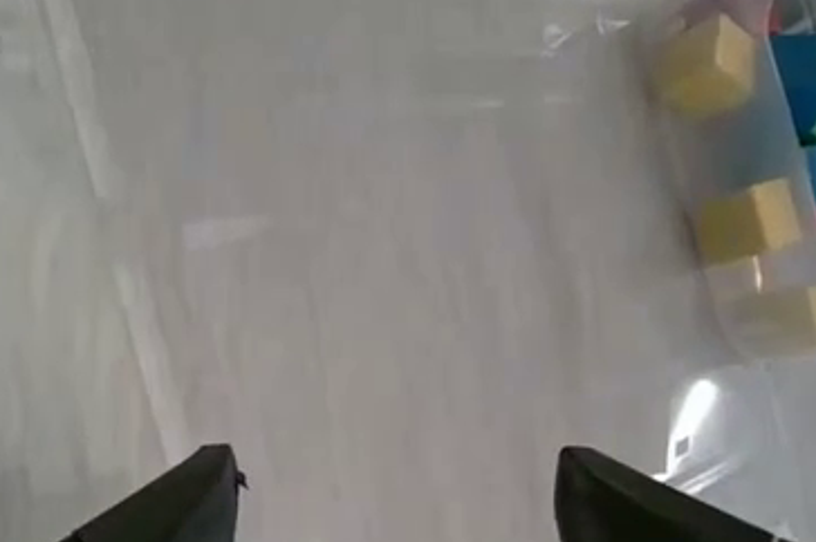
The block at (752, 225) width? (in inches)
1.1 in
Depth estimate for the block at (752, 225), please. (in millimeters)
327 mm
